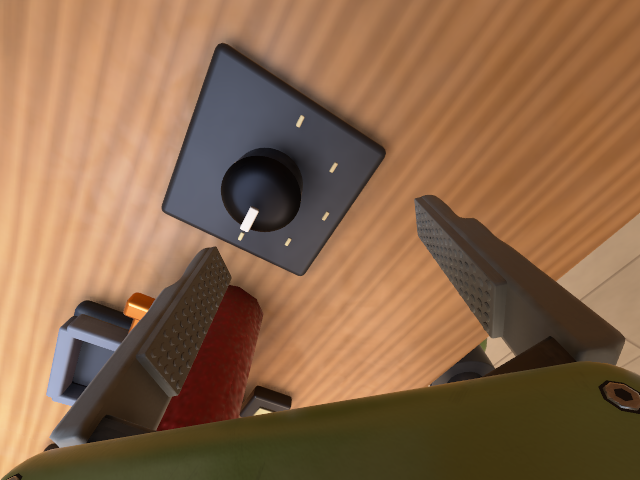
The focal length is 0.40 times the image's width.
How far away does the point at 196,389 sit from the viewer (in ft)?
0.565

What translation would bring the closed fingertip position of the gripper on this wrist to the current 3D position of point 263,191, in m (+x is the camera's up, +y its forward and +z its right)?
(0.031, 0.025, -0.033)

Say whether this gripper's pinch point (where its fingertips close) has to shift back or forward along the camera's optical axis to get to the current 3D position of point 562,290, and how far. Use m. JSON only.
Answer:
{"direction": "back", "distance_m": 0.080}

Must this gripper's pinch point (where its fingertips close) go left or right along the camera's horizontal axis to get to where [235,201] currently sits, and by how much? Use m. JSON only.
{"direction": "left", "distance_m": 0.052}

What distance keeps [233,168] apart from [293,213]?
4.6 cm

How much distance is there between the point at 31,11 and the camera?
0.165m

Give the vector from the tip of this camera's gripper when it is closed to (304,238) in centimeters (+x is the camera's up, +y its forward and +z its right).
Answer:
(0.2, 8.0, -1.1)

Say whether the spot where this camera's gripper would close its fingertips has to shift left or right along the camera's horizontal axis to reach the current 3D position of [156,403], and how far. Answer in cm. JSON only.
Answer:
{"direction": "left", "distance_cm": 5.2}

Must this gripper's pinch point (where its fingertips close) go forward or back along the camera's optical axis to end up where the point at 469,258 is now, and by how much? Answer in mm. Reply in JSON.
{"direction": "back", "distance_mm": 59}

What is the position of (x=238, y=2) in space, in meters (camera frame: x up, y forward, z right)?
(0.142, 0.164, -0.049)

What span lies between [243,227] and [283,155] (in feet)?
0.184

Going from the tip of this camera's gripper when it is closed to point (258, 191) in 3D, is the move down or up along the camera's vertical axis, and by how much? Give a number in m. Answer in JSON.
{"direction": "up", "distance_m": 0.031}

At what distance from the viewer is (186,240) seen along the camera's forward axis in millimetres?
240

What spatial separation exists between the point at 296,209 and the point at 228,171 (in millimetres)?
48

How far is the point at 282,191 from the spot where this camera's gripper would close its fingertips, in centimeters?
4.6

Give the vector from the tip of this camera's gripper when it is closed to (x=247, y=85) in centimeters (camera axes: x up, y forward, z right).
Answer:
(9.8, 2.8, -4.4)

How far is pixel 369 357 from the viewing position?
12.32 inches

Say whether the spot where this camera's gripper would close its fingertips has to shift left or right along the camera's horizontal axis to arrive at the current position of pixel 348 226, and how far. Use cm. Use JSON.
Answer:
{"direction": "right", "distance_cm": 2.6}

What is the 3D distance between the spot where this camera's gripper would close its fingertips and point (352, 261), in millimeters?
111

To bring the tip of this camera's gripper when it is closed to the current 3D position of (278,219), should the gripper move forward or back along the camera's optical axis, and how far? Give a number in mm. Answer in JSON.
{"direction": "forward", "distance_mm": 35}
